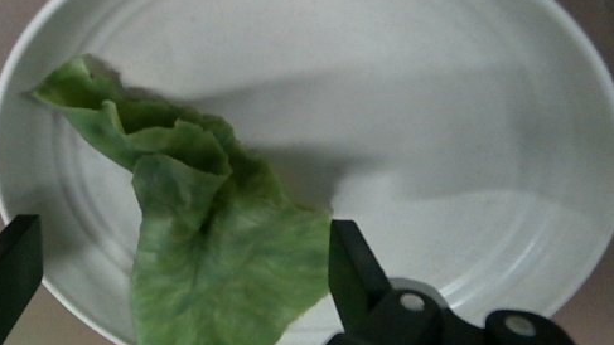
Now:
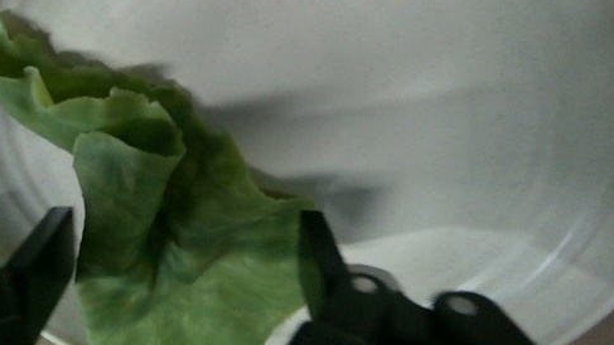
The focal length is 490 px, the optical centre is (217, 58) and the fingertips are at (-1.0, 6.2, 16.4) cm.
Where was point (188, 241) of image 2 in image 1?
[225, 245]
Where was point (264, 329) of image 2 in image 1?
[281, 324]
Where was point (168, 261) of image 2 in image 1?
[207, 262]
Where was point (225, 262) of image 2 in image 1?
[251, 265]
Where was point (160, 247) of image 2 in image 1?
[201, 250]
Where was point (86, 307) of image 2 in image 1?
[138, 301]
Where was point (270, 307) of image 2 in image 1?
[286, 305]
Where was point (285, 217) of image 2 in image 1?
[305, 227]
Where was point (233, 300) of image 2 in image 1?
[256, 298]
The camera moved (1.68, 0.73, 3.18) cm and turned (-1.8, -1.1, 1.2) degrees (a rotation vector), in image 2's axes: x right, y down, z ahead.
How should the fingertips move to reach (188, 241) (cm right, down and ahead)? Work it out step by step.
Same point in image 1: (225, 245)
Lens distortion: small
Corrected for the turn = (225, 245) rotated by (1.8, 1.1, -1.2) degrees = (238, 227)
Parallax in x = 238 - 188 = 50 px
Pixels from centre = 238 - 217 = 21 px
Depth = (focal length * move right - pixels from centre * move ahead) / parallax = (490 * 1.68 - 21 * 3.18) / 50 = (823.2 - 66.78) / 50 = 756.42 / 50 = 15.1 cm
Right of the camera = (x - centre x) * depth / focal length = (188 - 217) * 15.1 / 490 = -0.9 cm
Down from the camera = (y - centre y) * depth / focal length = (241 - 58) * 15.1 / 490 = 5.6 cm
From the fingertips = (right, down, depth) - fingertips = (-0.9, 5.6, 15.1) - (-1.0, 6.2, 16.4) = (0.1, -0.6, -1.3) cm
Between the fingers? yes
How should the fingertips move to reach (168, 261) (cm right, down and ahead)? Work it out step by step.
Same point in image 1: (207, 262)
Lens distortion: small
Corrected for the turn = (207, 262) rotated by (1.8, 1.1, -1.2) degrees = (221, 244)
Parallax in x = 221 - 168 = 53 px
Pixels from centre = 221 - 217 = 4 px
Depth = (focal length * move right - pixels from centre * move ahead) / parallax = (490 * 1.68 - 4 * 3.18) / 53 = (823.2 - 12.72) / 53 = 810.48 / 53 = 15.3 cm
Right of the camera = (x - centre x) * depth / focal length = (168 - 217) * 15.3 / 490 = -1.5 cm
Down from the camera = (y - centre y) * depth / focal length = (261 - 58) * 15.3 / 490 = 6.3 cm
From the fingertips = (right, down, depth) - fingertips = (-1.5, 6.3, 15.3) - (-1.0, 6.2, 16.4) = (-0.5, 0.1, -1.1) cm
Between the fingers? yes
